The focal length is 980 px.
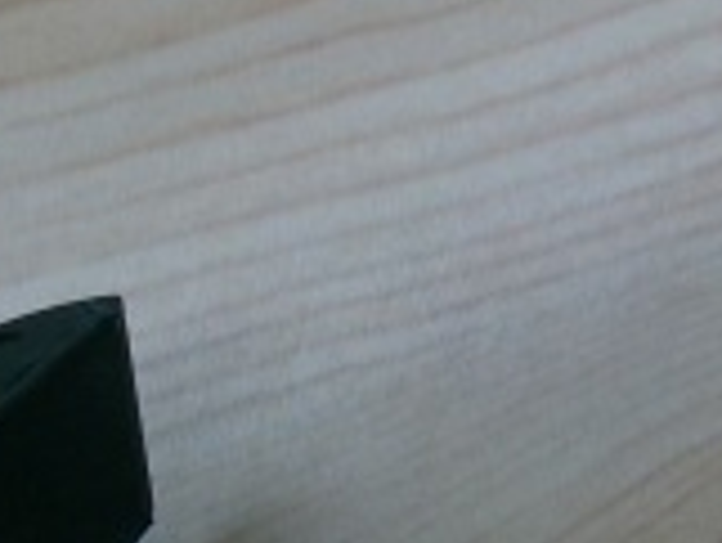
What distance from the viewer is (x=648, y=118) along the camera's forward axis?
0.405 ft

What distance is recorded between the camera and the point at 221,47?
0.14 m

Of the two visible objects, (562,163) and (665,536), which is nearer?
(665,536)

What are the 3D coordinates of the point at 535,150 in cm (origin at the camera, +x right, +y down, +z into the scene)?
(2.3, -1.5, 12.4)

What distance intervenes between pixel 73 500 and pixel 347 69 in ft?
0.24

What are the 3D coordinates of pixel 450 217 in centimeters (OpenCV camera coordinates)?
(1.1, -0.7, 12.1)

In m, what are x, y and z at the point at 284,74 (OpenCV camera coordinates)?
(-0.009, -0.026, 0.135)

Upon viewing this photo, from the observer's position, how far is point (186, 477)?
0.365ft

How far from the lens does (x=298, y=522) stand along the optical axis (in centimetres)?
10.7

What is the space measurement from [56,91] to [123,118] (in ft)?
0.04

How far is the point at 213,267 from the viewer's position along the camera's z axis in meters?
0.12

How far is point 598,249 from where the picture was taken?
0.12 meters

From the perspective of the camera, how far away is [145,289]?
4.83 inches

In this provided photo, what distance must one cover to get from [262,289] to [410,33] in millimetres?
42

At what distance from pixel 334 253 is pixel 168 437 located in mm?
29

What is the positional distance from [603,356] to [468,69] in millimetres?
44

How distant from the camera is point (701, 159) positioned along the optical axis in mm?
120

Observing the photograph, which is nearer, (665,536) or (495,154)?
(665,536)

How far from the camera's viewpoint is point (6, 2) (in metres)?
0.15

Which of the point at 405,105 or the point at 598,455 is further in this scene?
the point at 405,105

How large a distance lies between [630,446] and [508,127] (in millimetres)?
45
